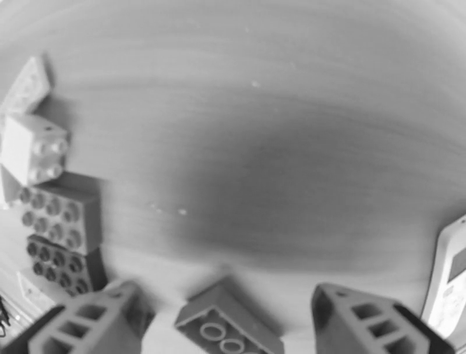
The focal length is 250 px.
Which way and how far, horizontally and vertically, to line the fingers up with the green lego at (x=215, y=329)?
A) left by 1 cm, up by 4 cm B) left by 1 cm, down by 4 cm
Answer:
B
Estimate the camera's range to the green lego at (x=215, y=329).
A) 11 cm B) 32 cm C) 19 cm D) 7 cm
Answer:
A
